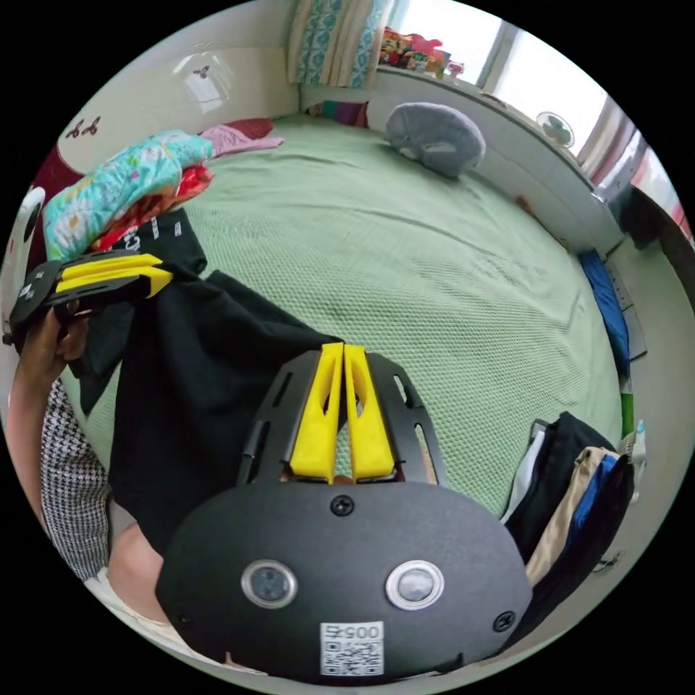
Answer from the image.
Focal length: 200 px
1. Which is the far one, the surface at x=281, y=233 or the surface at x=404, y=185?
The surface at x=404, y=185
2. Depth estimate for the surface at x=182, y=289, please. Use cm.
21.7 cm
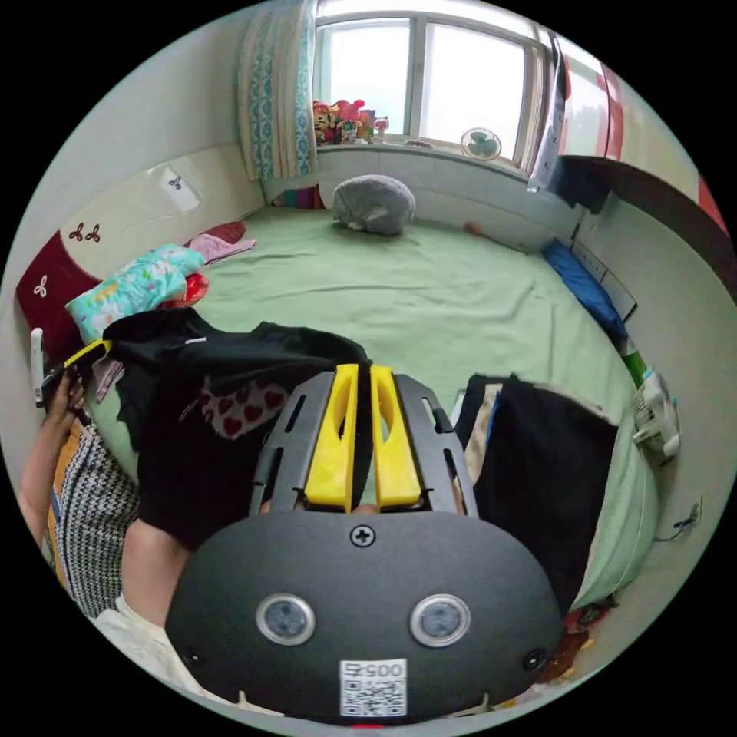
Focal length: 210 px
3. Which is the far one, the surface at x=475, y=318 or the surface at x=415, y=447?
The surface at x=475, y=318
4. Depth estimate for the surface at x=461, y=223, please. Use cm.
109.3 cm
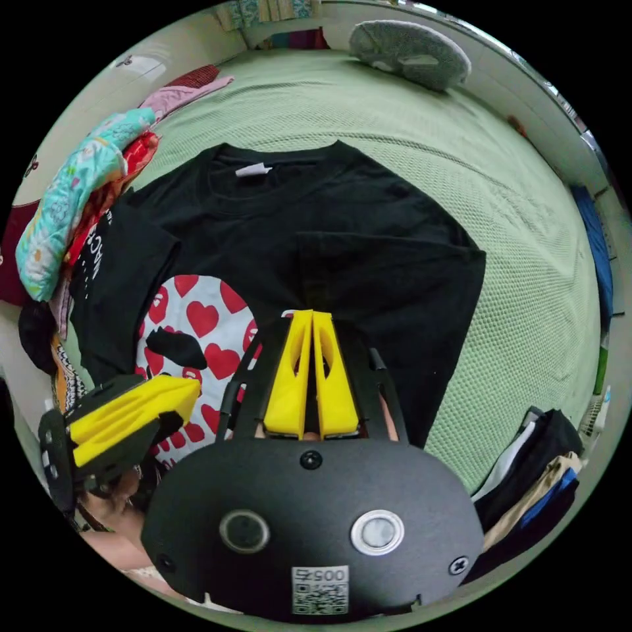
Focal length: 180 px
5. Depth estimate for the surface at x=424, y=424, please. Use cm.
15.0 cm
